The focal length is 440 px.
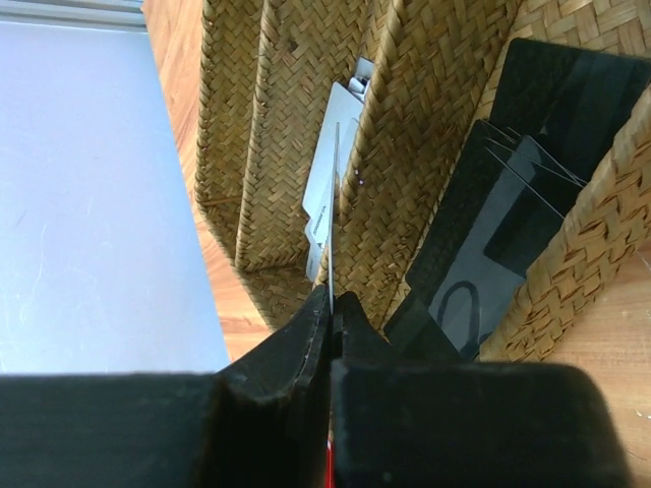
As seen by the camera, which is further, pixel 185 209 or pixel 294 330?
pixel 185 209

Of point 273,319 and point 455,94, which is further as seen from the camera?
point 273,319

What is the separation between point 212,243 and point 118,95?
26.5cm

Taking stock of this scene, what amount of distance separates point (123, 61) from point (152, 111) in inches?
3.13

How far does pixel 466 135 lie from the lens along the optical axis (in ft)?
0.620

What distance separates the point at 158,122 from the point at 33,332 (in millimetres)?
317

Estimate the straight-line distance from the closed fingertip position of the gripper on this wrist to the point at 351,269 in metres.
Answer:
0.062

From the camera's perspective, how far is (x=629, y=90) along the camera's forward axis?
0.427 feet

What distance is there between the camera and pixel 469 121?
0.184m

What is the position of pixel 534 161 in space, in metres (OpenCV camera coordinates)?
(0.080, -0.032, 0.162)

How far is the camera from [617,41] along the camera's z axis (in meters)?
0.132

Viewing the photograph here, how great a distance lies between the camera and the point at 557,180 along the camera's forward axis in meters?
0.155

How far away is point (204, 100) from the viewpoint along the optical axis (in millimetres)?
295

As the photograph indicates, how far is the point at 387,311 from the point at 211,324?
1.403 feet

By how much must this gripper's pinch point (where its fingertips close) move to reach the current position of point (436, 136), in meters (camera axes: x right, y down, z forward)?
(0.043, -0.063, 0.032)

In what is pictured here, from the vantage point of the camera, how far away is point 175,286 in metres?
0.616

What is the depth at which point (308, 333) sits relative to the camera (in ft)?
0.325

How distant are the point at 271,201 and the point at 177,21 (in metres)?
0.346

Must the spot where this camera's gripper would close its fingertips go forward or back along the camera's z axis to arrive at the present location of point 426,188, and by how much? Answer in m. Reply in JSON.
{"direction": "forward", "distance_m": 0.051}

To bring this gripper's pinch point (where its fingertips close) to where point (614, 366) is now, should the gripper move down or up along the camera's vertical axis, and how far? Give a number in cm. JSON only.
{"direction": "down", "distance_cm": 2.8}

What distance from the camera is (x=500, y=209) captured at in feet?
0.582

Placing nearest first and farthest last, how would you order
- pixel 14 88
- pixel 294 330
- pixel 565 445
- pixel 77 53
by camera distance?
1. pixel 565 445
2. pixel 294 330
3. pixel 14 88
4. pixel 77 53

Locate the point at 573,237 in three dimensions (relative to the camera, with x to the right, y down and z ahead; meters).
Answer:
(0.060, -0.002, 0.102)

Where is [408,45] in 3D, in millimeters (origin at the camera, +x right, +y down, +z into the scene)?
(28, -67, 144)

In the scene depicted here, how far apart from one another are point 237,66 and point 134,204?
37.9 cm

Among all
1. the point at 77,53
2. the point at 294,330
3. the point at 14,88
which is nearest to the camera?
the point at 294,330

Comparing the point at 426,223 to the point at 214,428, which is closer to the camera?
the point at 214,428
